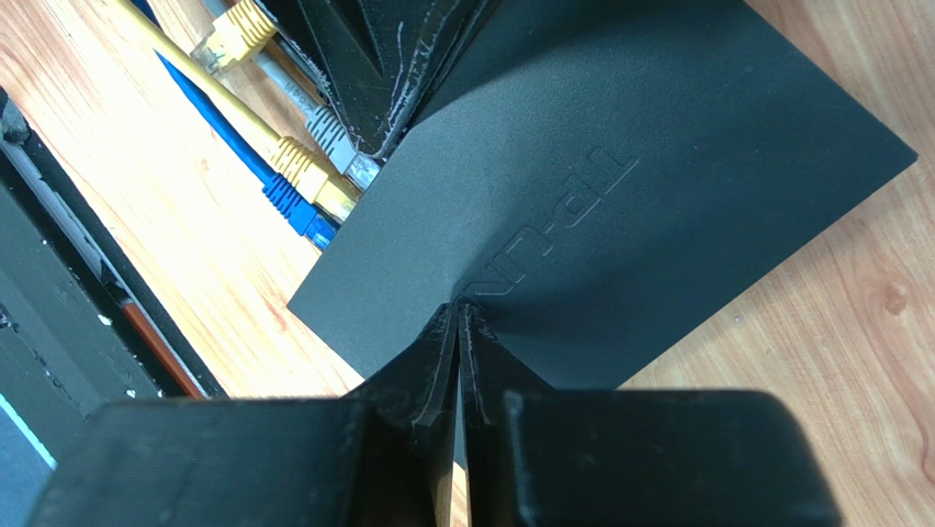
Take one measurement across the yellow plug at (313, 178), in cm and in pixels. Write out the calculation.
Actual span ≈ 1.5 cm
Edge pixels: (300, 193), (329, 162)
Apparent span = sqrt((329 - 300)^2 + (193 - 162)^2) = 42 px
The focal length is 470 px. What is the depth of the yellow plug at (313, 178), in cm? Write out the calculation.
Depth = focal length * actual span / apparent span = 470 * 1.5 / 42 = 16.8 cm
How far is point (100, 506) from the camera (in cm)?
3.0
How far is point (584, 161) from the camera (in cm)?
12.6
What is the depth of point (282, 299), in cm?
20.6
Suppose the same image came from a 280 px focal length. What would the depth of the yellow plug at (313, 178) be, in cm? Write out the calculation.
Depth = focal length * actual span / apparent span = 280 * 1.5 / 42 = 10.0 cm
